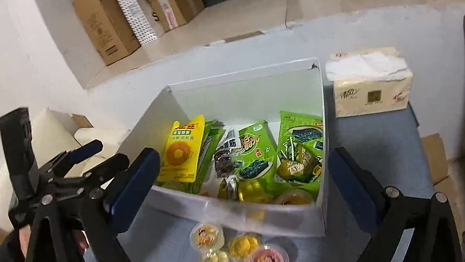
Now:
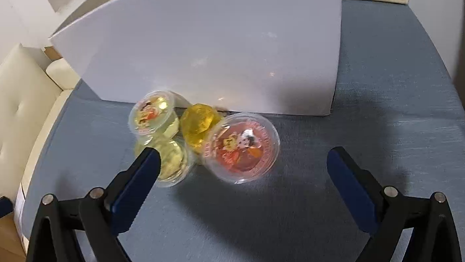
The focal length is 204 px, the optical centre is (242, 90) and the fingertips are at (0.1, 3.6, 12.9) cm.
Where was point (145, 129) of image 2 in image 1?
[204, 249]
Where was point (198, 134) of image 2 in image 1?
[242, 256]
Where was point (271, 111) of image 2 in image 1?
[286, 236]
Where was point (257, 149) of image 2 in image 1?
out of view
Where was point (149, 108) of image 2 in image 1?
[205, 235]
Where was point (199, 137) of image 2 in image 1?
[242, 257]
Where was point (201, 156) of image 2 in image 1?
out of view
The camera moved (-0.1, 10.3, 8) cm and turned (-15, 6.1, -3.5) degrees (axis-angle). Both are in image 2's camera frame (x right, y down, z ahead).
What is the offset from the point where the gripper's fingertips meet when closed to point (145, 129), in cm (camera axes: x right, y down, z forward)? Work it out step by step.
Match in image 1: (204, 249)
Lens distortion: too large to triangulate
Depth ~ 14.7 cm
Right of the camera ~ -7.7 cm
Down from the camera ~ 3.0 cm
Offset = (right, down, depth) - fingertips = (-7.7, 3.0, 14.7) - (0.1, 3.6, 12.9) = (-7.8, -0.6, 1.8) cm
Between the fingers? no
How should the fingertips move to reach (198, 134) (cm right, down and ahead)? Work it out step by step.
Match in image 1: (242, 256)
Lens distortion: too large to triangulate
Depth ~ 13.8 cm
Right of the camera = (x - centre x) * depth / focal length = (198 - 242) * 13.8 / 204 = -3.0 cm
Down from the camera = (y - centre y) * depth / focal length = (134 - 90) * 13.8 / 204 = 3.0 cm
Offset = (right, down, depth) - fingertips = (-3.0, 3.0, 13.8) - (0.1, 3.6, 12.9) = (-3.1, -0.6, 0.9) cm
Between the fingers? maybe
